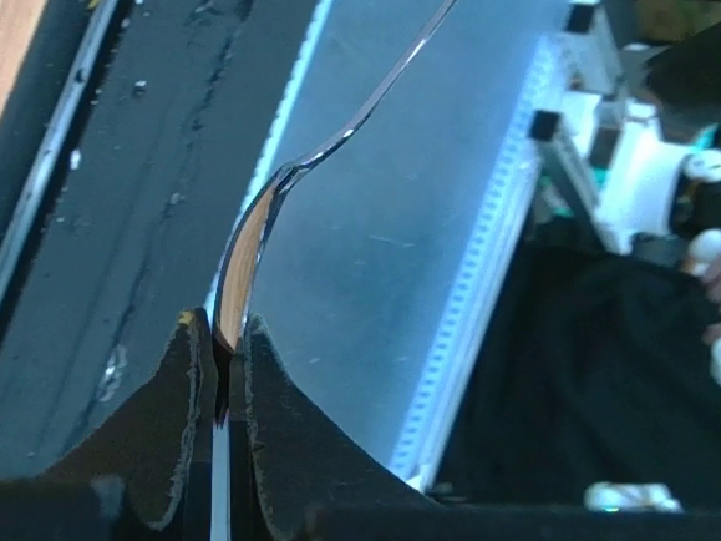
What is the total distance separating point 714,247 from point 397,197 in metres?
0.548

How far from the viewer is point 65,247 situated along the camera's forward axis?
0.318m

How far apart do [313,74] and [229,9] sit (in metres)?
0.084

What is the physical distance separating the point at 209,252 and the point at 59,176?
0.105 meters

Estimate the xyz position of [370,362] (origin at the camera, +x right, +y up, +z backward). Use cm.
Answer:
(0.4, -6.8, -61.9)

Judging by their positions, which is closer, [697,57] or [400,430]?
[697,57]

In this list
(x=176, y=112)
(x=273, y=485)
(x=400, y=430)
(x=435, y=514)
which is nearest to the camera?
(x=435, y=514)

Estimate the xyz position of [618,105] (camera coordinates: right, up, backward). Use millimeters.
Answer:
(283, 186, -956)

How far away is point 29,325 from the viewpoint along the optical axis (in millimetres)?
314

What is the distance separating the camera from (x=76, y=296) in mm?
331

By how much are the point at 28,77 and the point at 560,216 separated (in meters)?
0.776

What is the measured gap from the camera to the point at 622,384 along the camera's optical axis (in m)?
1.001

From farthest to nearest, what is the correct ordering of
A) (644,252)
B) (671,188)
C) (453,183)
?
(644,252) > (671,188) > (453,183)

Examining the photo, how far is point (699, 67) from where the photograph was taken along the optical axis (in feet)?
0.487

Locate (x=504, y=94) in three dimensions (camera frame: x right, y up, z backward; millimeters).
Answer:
(118, 149, -702)

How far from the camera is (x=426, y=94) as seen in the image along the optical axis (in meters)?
0.571

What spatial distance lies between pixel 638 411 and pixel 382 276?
518 mm

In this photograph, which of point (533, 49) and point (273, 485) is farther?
point (533, 49)

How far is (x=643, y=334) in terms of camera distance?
1.019 meters

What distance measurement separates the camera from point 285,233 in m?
0.462

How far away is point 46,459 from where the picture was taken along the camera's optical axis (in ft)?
1.118

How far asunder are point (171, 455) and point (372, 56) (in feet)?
1.432

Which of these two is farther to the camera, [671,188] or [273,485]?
[671,188]
